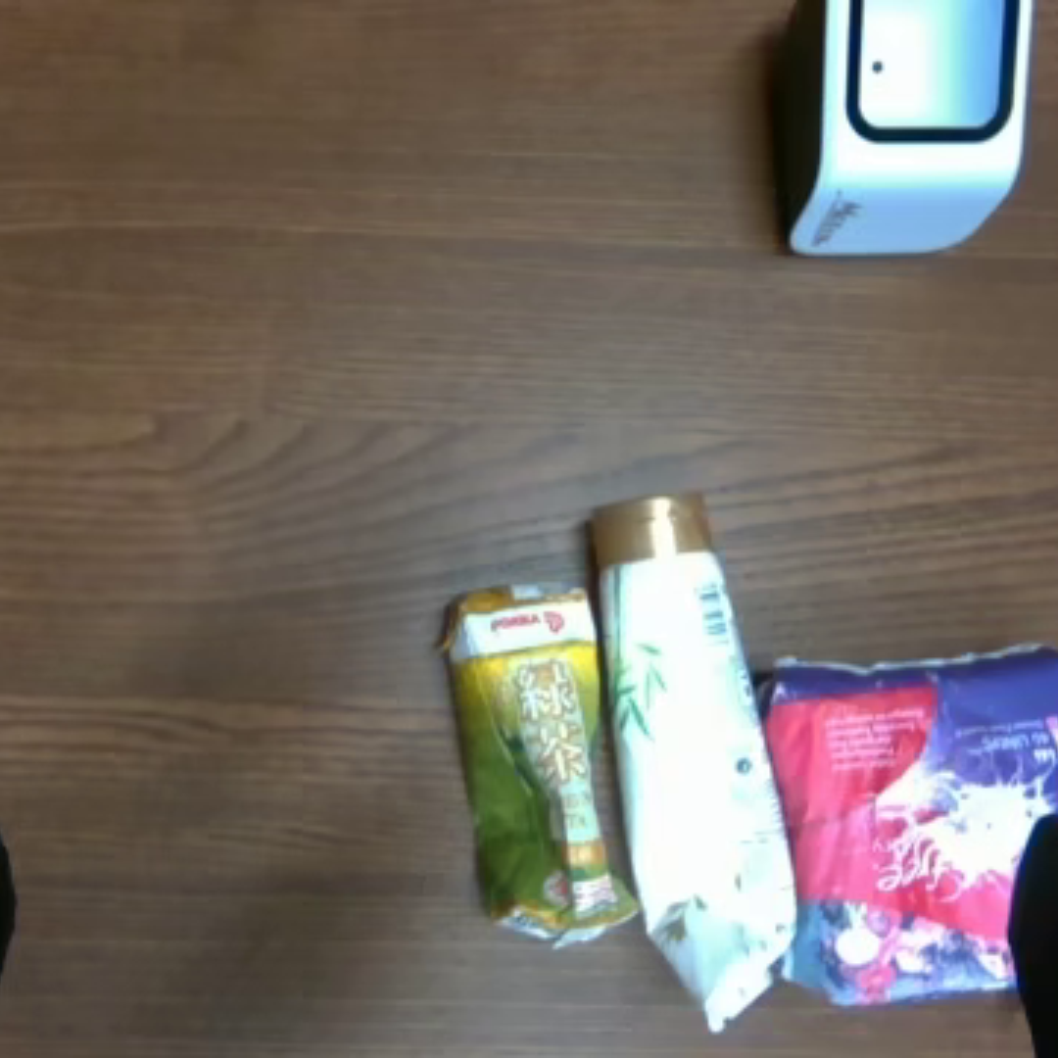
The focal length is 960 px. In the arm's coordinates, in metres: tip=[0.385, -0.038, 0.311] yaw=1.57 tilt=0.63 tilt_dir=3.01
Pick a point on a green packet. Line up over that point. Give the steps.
Green packet: pixel (521, 636)
Spot straight below the gripper: (422, 736)
Gap right in the image ≈ 0.037 m
Gap up in the image ≈ 0.040 m
Image right, in the arm's axes = (cos(yaw), sin(yaw)) = (cos(1.57), sin(1.57)) = (0.001, 1.000)
Image up, in the arm's axes = (-sin(yaw), cos(yaw)) = (-1.000, 0.001)
Move = gap right · image right + gap up · image up = 0.037 · (0.001, 1.000) + 0.040 · (-1.000, 0.001) = (-0.040, 0.037) m
New position = tip + move = (0.385, -0.038) + (-0.040, 0.037) = (0.345, -0.001) m
Length of the move = √((-0.040)² + 0.037²) = 0.054 m
Already lined up (within 0.02 m)? 0.054 ≥ 0.02, so no
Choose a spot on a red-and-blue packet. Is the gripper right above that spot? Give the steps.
Red-and-blue packet: pixel (933, 750)
Spot straight below the gripper: (422, 736)
Gap right in the image ≈ 0.192 m
Gap up in the image ≈ -0.002 m
Image right, in the arm's axes = (cos(yaw), sin(yaw)) = (cos(1.57), sin(1.57)) = (0.001, 1.000)
Image up, in the arm's axes = (-sin(yaw), cos(yaw)) = (-1.000, 0.001)
Move = gap right · image right + gap up · image up = 0.192 · (0.001, 1.000) + (-0.002) · (-1.000, 0.001) = (0.002, 0.192) m
New position = tip + move = (0.385, -0.038) + (0.002, 0.192) = (0.387, 0.154) m
Length of the move = √(0.002² + 0.192²) = 0.192 m
Lined up (within 0.02 m)? 0.192 ≥ 0.02, so no
